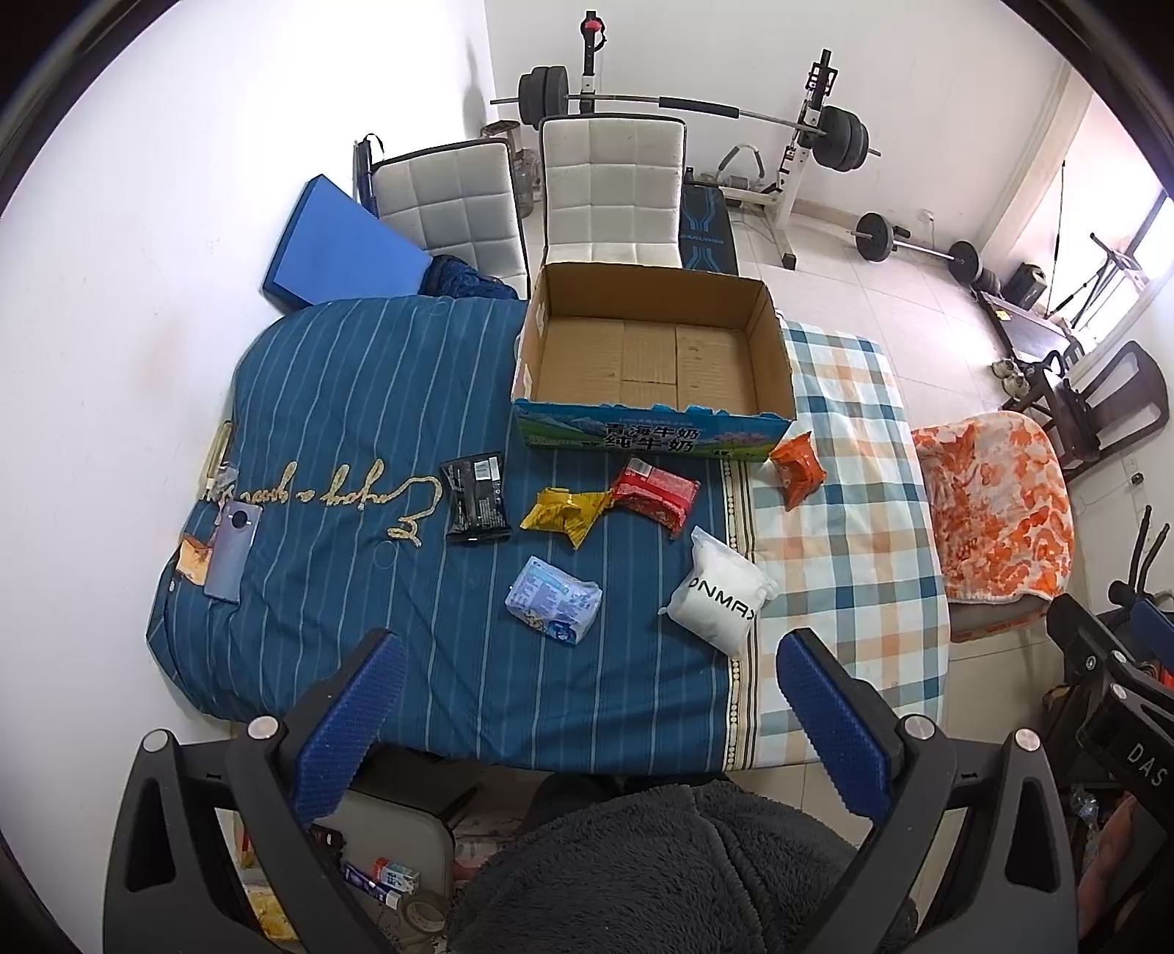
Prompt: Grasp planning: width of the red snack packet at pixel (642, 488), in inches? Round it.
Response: 2

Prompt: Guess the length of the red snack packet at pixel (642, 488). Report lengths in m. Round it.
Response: 0.10

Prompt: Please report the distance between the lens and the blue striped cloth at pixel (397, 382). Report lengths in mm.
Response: 618

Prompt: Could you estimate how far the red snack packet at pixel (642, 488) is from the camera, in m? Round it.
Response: 0.54

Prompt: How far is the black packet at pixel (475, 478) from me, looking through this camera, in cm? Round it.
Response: 56

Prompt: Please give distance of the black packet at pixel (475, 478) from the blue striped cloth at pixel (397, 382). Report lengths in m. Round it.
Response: 0.22

